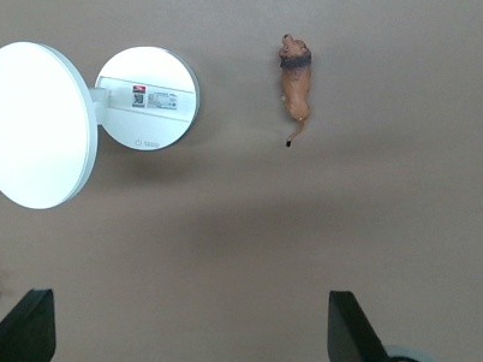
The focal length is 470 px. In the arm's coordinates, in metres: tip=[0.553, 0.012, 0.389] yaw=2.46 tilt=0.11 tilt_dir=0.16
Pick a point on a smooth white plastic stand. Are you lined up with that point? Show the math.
Smooth white plastic stand: pixel (35, 113)
Going straight down, the gripper lands at: (239, 119)
Error right in the image ~ -0.130 m
Error up in the image ~ 0.045 m
Image right, in the arm's axes = (cos(yaw), sin(yaw)) = (cos(2.46), sin(2.46)) = (-0.777, 0.630)
Image up, in the arm's axes = (-sin(yaw), cos(yaw)) = (-0.630, -0.777)
Move = error right * image right + error up * image up = -0.130 * (-0.777, 0.630) + 0.045 * (-0.630, -0.777) = (0.073, -0.117) m
New position = tip + move = (0.553, 0.012) + (0.073, -0.117) = (0.626, -0.105) m
Length of the move = sqrt(0.073**2 + (-0.117)**2) = 0.138 m
Lined up (within 0.02 m)? 0.138 >= 0.02, so no
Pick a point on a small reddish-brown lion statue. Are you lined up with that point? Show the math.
Small reddish-brown lion statue: pixel (294, 54)
Going straight down, the gripper lands at: (239, 119)
Error right in the image ~ 0.059 m
Error up in the image ~ 0.078 m
Image right, in the arm's axes = (cos(yaw), sin(yaw)) = (cos(2.46), sin(2.46)) = (-0.777, 0.630)
Image up, in the arm's axes = (-sin(yaw), cos(yaw)) = (-0.630, -0.777)
Move = error right * image right + error up * image up = 0.059 * (-0.777, 0.630) + 0.078 * (-0.630, -0.777) = (-0.095, -0.023) m
New position = tip + move = (0.553, 0.012) + (-0.095, -0.023) = (0.458, -0.011) m
Length of the move = sqrt((-0.095)**2 + (-0.023)**2) = 0.098 m
Lined up (within 0.02 m)? 0.098 >= 0.02, so no
